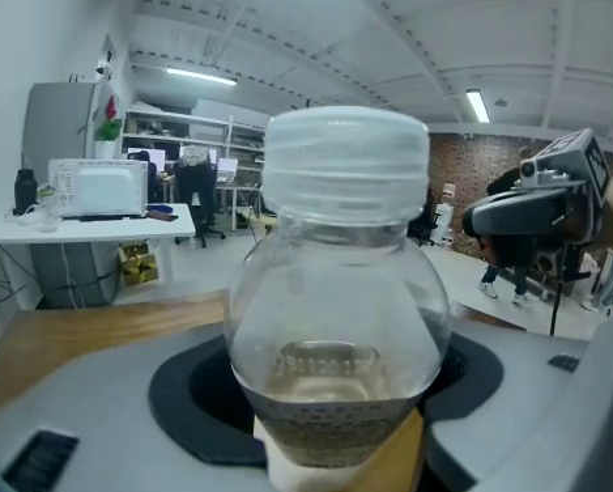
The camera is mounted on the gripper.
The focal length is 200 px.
Operator: Next: the spot at <492, 157> or the spot at <315, 46>, which is closer to the camera?
Robot: spot at <315, 46>
Operator: Next: the spot at <153, 166> or the spot at <213, 283>, which is closer to the camera?
Robot: spot at <213, 283>
Operator: Next: the spot at <496, 280> or the spot at <239, 230>, which is closer to the camera?
Robot: spot at <496, 280>
